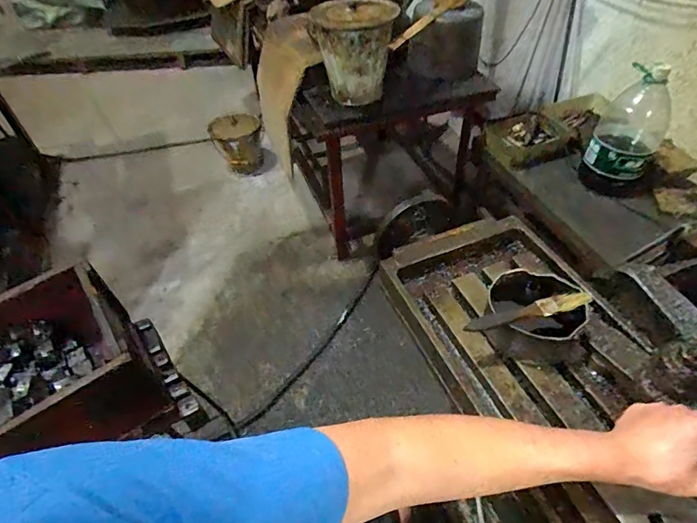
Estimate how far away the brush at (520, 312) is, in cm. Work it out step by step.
Edges: (463, 330), (591, 295)
Real span across the view ≈ 15.2 cm
Apparent span = √((591 − 463)² + (330 − 295)²) = 133 px
Focal length ≈ 440 px
Depth = focal length × real span ÷ apparent span = 440 × 15.2 ÷ 133 = 50.3 cm
